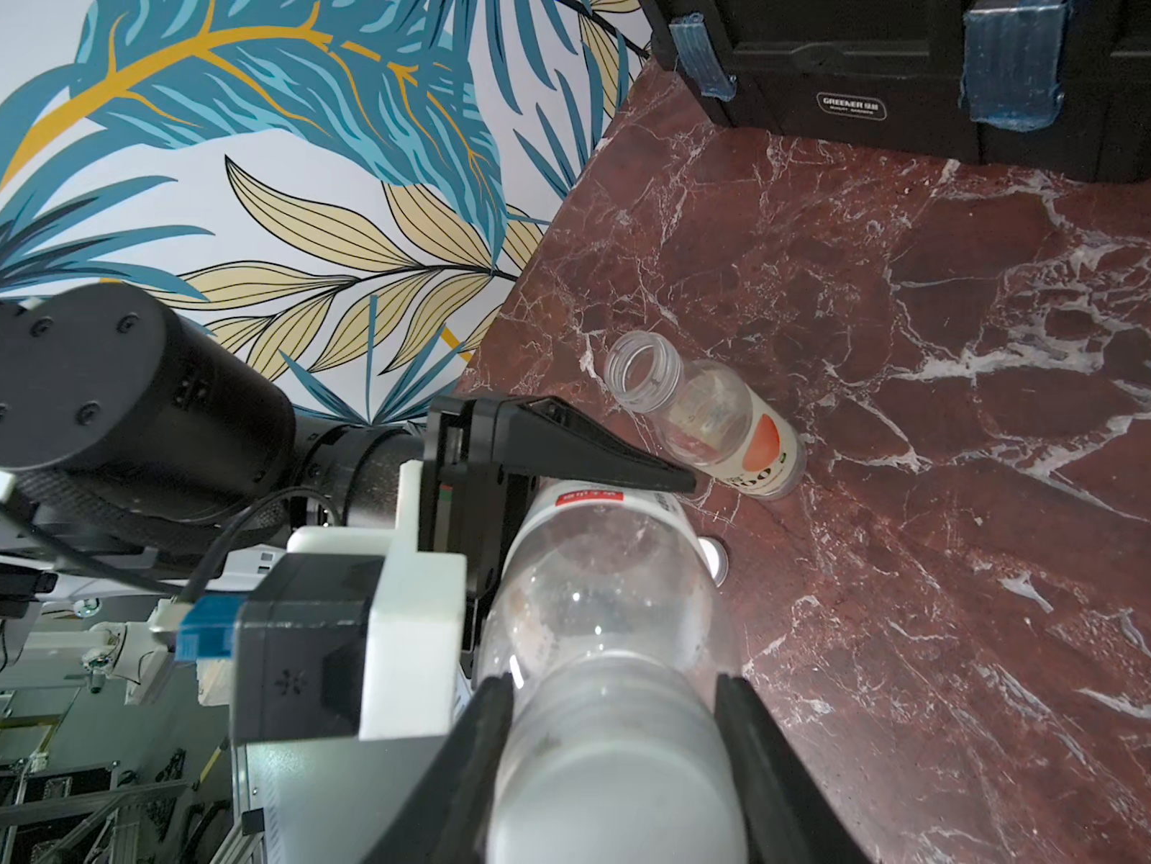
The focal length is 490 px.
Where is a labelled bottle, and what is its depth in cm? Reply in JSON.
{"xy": [720, 430], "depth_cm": 29.3}
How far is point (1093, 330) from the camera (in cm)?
30.1
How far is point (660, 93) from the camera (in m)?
0.642
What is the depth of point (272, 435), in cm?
17.4
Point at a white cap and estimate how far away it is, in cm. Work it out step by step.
Pixel: (614, 775)
Edges: (502, 759), (726, 759)
Apparent size = 726 - 502 = 224 px
Physical size ≈ 3.4 cm
Depth = focal length · physical size / apparent size = 490 · 3.4 / 224 = 7.4 cm
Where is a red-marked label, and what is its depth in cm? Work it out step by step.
Pixel: (585, 493)
Edges: (557, 499), (622, 494)
Apparent size = √((622 - 557)² + (499 - 494)²) = 65 px
Physical size ≈ 2.1 cm
Depth = focal length · physical size / apparent size = 490 · 2.1 / 65 = 15.8 cm
